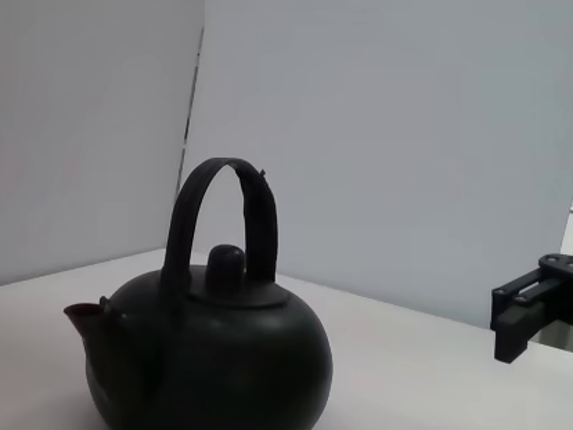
Query: Tell me the distance from the viewpoint to the lid located at (x=227, y=273). Tell me briefly.
Result: 44.9 cm.
Query: Tell me the distance from the viewpoint to point (x=349, y=83). Answer in a sentence.
Result: I'd estimate 85.5 cm.
Query: Between the lid located at (x=227, y=273) and point (x=108, y=158), what's the distance? Answer in a sentence.
Result: That's roughly 38.0 cm.
Query: At what distance from the camera does point (x=479, y=132) appear? Tell me briefly.
Result: 81.7 cm, roughly.
Query: which is nearer, point (x=260, y=31) or point (x=115, y=50)
Answer in a sentence.
Result: Point (x=115, y=50) is closer.
